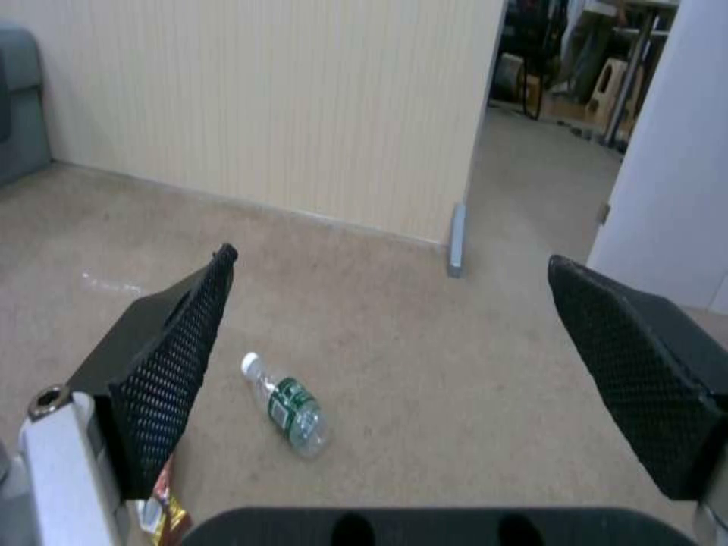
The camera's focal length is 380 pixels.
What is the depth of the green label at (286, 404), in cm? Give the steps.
Physical span: about 4.8 cm
Edges: (271, 394), (297, 412)
Span in the image = sqrt((297 - 271)^2 + (412 - 394)^2) = 32 px
Distance from the camera = focal length * physical span / span in the image = 380 * 4.8 / 32 = 57.0 cm
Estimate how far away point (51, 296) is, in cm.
71.9
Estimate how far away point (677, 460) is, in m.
0.07
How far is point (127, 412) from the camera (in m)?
0.07
